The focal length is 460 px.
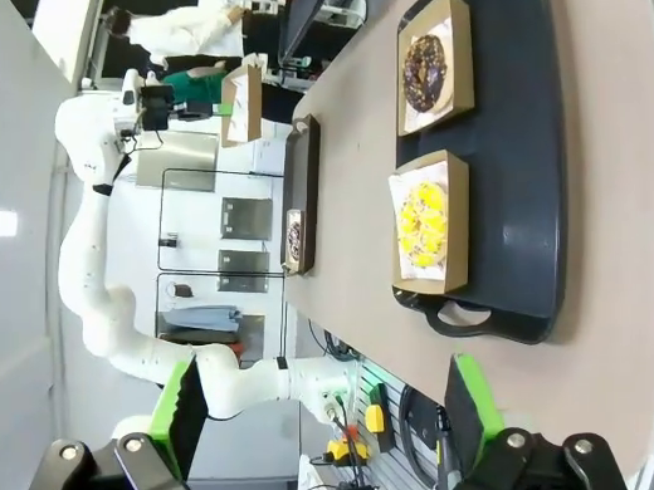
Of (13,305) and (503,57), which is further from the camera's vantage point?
(13,305)

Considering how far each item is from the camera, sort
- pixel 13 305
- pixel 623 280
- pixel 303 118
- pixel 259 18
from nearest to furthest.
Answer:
pixel 623 280, pixel 303 118, pixel 259 18, pixel 13 305

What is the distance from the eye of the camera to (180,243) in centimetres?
432.8

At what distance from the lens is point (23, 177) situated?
9.894 feet

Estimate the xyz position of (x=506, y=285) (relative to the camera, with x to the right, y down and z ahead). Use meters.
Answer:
(0.162, 0.037, 0.390)

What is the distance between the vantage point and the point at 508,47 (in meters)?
0.387

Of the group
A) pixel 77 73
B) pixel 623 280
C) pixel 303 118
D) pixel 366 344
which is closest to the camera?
pixel 623 280

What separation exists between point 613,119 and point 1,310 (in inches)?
138.97

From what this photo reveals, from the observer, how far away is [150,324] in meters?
4.184

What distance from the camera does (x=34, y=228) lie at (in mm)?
3312

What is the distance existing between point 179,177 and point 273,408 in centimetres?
253.1

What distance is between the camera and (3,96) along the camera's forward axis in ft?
8.102

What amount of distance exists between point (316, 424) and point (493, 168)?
3889 mm

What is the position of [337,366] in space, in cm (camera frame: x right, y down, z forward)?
(2.9, 32.0, 117.5)

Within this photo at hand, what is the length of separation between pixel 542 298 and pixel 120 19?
2741 mm

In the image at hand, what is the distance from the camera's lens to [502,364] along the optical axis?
15.39 inches

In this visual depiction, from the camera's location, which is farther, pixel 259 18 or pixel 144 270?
pixel 144 270

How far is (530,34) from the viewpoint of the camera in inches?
14.00

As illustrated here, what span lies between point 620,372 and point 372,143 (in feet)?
1.765

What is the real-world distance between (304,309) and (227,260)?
11.487 feet

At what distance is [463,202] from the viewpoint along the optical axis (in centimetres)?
44.4

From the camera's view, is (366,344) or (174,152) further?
(174,152)

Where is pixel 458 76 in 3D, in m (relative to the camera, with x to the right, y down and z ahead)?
(0.135, -0.172, 0.432)
